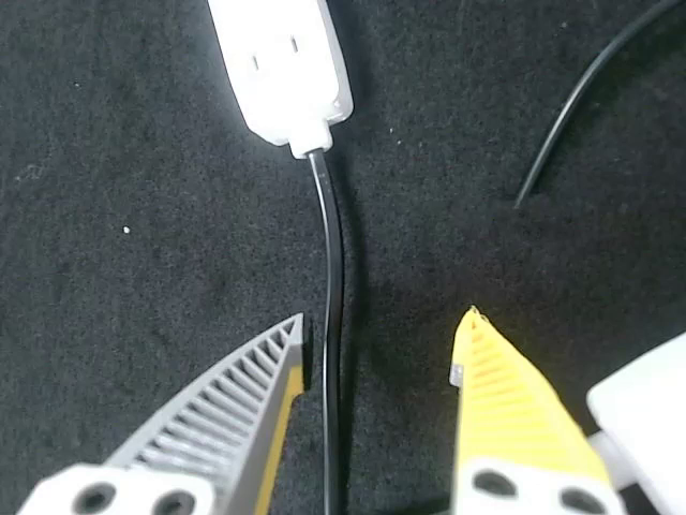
1. Depth check: which is nearer the camera, the spot at (488, 271) or the spot at (271, 144)?
The spot at (488, 271) is closer to the camera.
2. Measure the spot at (288, 18) to the spot at (312, 200), straight line.
Around 4.9 cm, point to point.
3. How far back is the spot at (312, 200) relative to the spot at (578, 96), as seen by the camera?
Estimated 2.1 cm.
4. quick check: the spot at (20, 490) or the spot at (535, 43) closer to cam?
Closer: the spot at (535, 43)
5. Find the depth of the spot at (288, 18).
Close to 13.0 cm.
6. Measure how far the spot at (578, 96) and the spot at (535, 43) are from each other.
The distance is about 1.8 cm.
